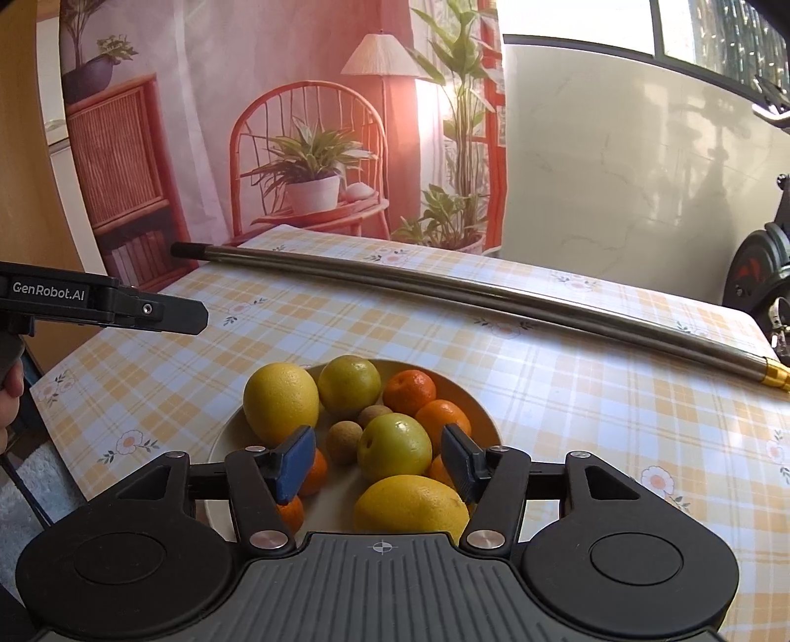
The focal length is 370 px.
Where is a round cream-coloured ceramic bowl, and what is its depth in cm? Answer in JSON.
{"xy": [489, 420], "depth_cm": 24.1}
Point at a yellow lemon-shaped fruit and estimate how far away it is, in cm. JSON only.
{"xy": [411, 505], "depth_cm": 16.6}
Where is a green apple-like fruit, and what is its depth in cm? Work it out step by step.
Position in the image: (395, 447)
Edges: (357, 451), (430, 440)
Size in pixels = √((430 - 357)² + (451 - 440)²) = 74 px
Physical size ≈ 4.5 cm
Distance from the camera = focal length × physical size / size in pixels = 370 × 4.5 / 74 = 22.5 cm
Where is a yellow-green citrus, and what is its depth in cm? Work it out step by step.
Position in the image: (348, 385)
Edges: (331, 360), (365, 408)
Size in pixels = √((365 - 331)² + (408 - 360)²) = 59 px
Physical size ≈ 4.4 cm
Distance from the camera = focal length × physical size / size in pixels = 370 × 4.4 / 59 = 27.6 cm
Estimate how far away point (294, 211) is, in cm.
83.8
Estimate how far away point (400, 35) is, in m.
0.71
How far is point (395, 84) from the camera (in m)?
0.79
